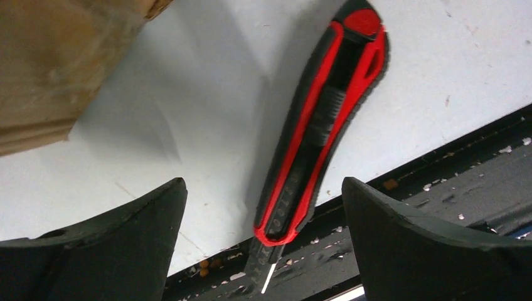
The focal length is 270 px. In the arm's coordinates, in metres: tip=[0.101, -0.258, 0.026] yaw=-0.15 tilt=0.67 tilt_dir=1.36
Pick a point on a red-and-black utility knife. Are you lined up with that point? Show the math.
Red-and-black utility knife: pixel (348, 62)
Spot straight below the gripper: (262, 172)
Error right in the picture ≈ 0.045 m
Error up in the picture ≈ 0.064 m
Picture right, in the arm's axes = (cos(yaw), sin(yaw)) = (cos(-0.15), sin(-0.15)) = (0.989, -0.149)
Picture up, in the arm's axes = (-sin(yaw), cos(yaw)) = (0.149, 0.989)
Move = error right × picture right + error up × picture up = 0.045 × (0.989, -0.149) + 0.064 × (0.149, 0.989) = (0.054, 0.057) m
Target = tip + move = (0.101, -0.258) + (0.054, 0.057) = (0.155, -0.201) m
Distance to move = √(0.054² + 0.057²) = 0.079 m
Lined up (within 0.02 m)? 0.079 ≥ 0.02, so no
